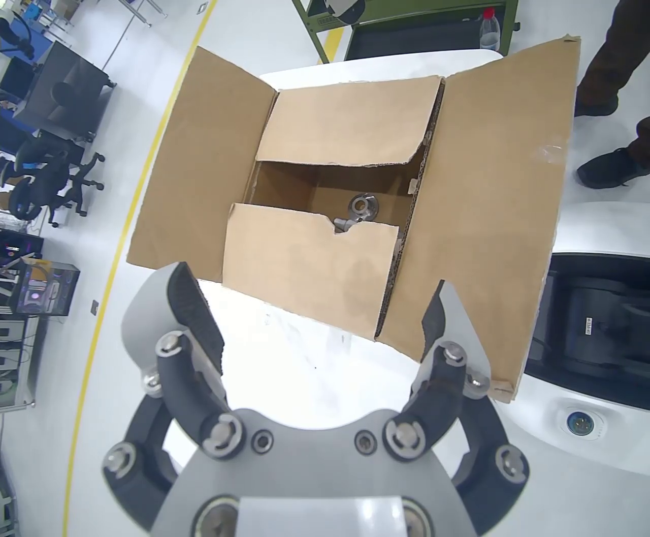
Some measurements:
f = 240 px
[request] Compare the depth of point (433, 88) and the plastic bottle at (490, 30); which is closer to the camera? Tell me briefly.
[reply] Point (433, 88) is nearer the lens.
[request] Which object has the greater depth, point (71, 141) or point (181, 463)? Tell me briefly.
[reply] Point (71, 141) is farther.
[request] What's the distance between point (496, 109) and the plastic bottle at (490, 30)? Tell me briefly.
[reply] roughly 96.4 cm
